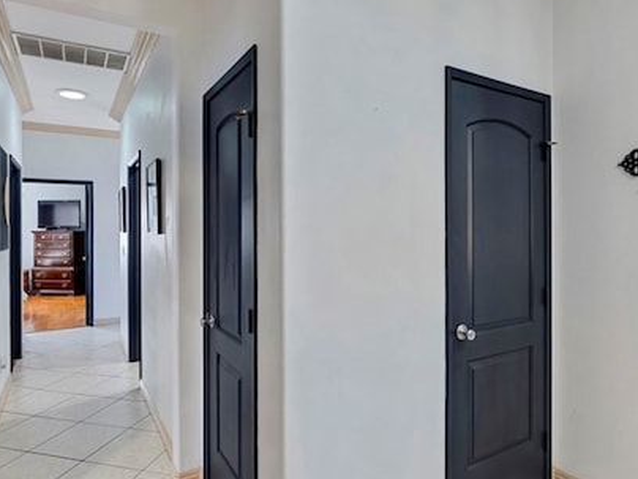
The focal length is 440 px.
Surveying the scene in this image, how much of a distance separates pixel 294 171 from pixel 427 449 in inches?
50.9

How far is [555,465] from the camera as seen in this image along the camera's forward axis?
95.2 inches

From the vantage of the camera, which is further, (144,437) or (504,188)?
(144,437)

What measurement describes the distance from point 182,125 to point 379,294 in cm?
152

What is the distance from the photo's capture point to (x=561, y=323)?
240 centimetres

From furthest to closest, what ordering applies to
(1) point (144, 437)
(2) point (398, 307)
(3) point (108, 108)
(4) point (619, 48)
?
(3) point (108, 108) > (1) point (144, 437) > (4) point (619, 48) > (2) point (398, 307)

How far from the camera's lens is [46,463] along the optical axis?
2676 millimetres

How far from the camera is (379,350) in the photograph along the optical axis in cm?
175

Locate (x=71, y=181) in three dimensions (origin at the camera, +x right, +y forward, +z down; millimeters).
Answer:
(-3445, 6138, -816)

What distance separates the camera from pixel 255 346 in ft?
5.78

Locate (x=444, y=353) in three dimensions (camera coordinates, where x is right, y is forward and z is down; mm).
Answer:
(544, 1947, 493)

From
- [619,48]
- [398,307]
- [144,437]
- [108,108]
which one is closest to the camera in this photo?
[398,307]

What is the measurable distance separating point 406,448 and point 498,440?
62cm

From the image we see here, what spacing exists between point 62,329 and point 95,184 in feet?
6.89

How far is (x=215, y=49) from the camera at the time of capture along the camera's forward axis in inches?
85.3

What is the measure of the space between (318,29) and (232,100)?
1.77ft

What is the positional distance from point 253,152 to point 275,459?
45.1 inches

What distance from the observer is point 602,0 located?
7.22 feet

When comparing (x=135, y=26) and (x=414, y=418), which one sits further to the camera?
(x=135, y=26)

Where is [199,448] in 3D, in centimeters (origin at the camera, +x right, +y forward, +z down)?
(-66, 245, 115)

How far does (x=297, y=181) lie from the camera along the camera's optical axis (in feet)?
5.09

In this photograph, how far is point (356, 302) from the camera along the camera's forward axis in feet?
5.55

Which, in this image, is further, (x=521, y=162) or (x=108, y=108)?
(x=108, y=108)
